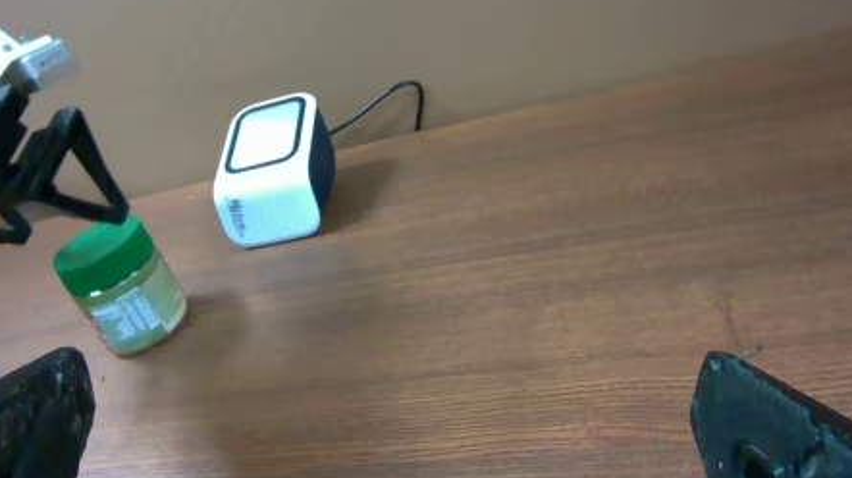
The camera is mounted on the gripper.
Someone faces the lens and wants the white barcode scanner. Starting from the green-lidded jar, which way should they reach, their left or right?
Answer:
Left.
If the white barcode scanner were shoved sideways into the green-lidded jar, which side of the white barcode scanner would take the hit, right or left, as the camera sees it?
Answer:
Left.
